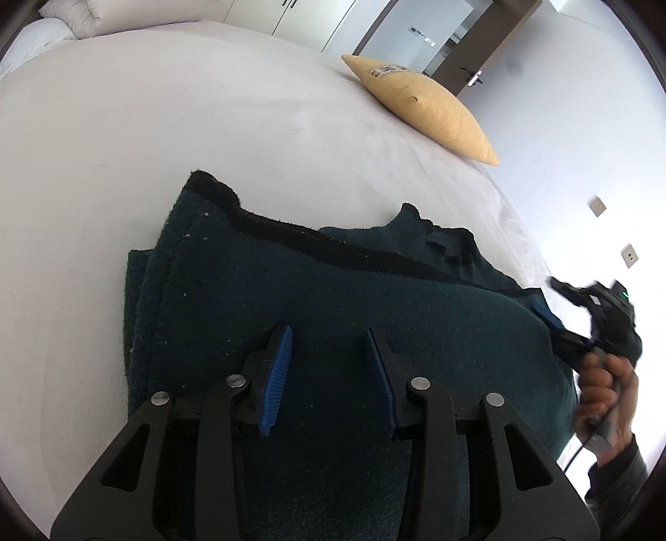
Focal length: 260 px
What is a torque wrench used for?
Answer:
It is used to tighten bolts or nuts to a specific torque.
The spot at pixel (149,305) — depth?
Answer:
93 mm
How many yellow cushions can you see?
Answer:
There is one yellow cushion.
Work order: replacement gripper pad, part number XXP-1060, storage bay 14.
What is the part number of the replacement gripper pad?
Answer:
The part number is XXP-1060.
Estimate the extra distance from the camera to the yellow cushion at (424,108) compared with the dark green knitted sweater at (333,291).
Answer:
357 mm
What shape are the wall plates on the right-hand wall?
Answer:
They are square.
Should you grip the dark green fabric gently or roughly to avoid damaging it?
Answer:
Gently.
